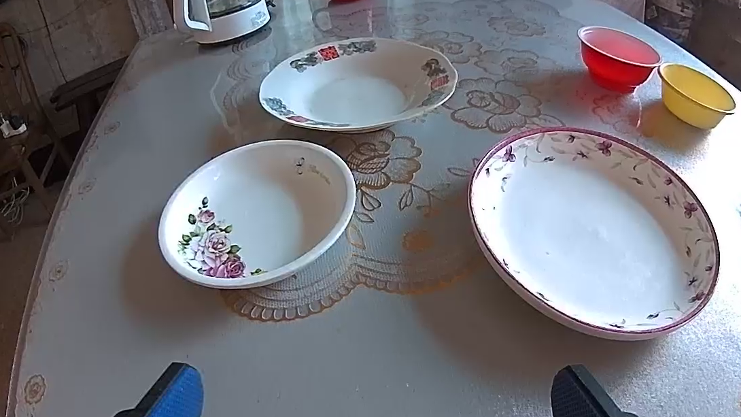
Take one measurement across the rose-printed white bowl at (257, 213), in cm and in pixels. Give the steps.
Real size ≈ 15.0 cm
Edges: (162, 256), (351, 173)
Size in pixels = √((351 - 162)² + (256 - 173)²) = 206 px
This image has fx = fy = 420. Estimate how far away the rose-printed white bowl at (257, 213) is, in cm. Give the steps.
Depth = focal length · real size / size in pixels = 420 · 15.0 / 206 = 30.6 cm
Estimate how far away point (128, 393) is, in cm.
23.1
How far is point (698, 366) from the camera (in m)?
0.210
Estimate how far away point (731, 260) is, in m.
0.260
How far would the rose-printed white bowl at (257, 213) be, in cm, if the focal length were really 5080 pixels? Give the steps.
Depth = focal length · real size / size in pixels = 5080 · 15.0 / 206 = 369.9 cm
